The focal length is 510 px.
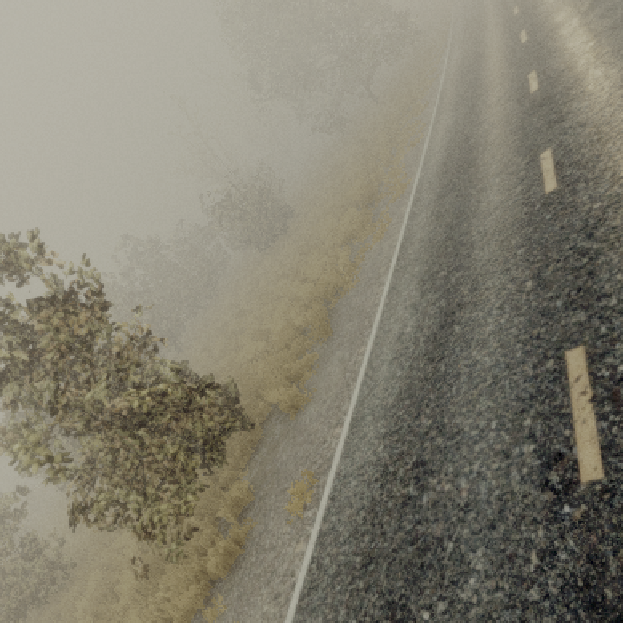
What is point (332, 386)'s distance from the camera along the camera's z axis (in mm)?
9729

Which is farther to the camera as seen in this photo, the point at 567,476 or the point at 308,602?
the point at 308,602

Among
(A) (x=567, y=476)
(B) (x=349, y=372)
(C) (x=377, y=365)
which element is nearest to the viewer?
(A) (x=567, y=476)

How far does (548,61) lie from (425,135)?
255 inches

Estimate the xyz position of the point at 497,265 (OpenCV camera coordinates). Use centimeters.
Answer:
(260, -65, 746)

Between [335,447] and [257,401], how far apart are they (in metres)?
4.66

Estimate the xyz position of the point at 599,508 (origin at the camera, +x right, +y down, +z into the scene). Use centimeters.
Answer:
(206, 142, 381)

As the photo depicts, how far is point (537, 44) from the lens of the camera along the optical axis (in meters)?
14.0

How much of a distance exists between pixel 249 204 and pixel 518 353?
23233 millimetres

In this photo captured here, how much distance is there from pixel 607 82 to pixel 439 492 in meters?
7.60

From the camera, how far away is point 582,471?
4.12 m

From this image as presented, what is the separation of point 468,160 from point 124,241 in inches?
980

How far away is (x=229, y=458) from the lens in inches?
425

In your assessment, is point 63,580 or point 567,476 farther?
point 63,580

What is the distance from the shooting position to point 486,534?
440 centimetres

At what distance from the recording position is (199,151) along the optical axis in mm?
33856

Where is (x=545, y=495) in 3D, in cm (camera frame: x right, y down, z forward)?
(186, 148, 422)

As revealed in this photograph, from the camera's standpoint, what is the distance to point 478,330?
6.67 m

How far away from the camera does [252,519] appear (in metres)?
8.50

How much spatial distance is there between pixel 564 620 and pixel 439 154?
1275cm

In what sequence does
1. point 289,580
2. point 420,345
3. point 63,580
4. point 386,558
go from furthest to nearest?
point 63,580, point 420,345, point 289,580, point 386,558

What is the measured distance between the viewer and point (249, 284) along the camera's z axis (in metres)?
24.9

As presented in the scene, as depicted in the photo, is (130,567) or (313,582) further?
(130,567)
